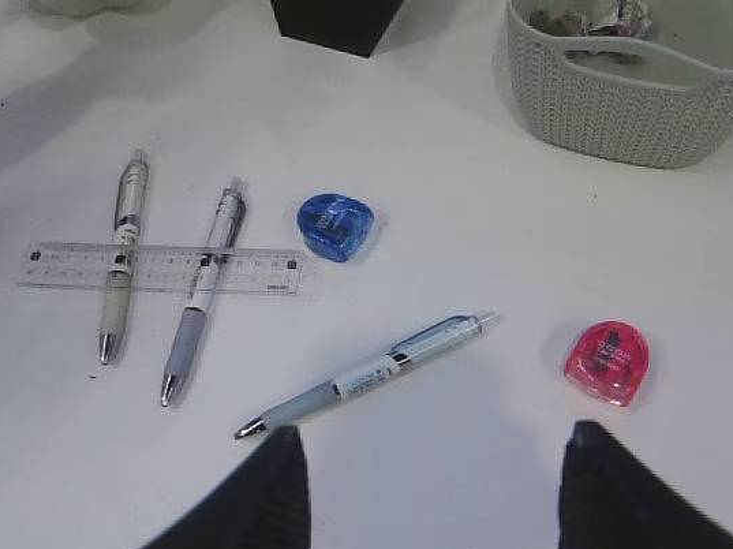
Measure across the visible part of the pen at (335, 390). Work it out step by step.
Actual size ≈ 14.8 cm
Edge pixels: (239, 439), (492, 313)
Size in pixels = √((492 − 239)² + (439 − 313)²) = 283 px
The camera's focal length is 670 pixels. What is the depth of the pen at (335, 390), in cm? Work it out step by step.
Depth = focal length × actual size / size in pixels = 670 × 14.8 / 283 = 35.0 cm
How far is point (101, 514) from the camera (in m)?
0.33
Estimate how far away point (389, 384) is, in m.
0.35
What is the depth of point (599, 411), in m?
0.34
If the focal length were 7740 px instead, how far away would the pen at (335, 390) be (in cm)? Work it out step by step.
Depth = focal length × actual size / size in pixels = 7740 × 14.8 / 283 = 404.8 cm
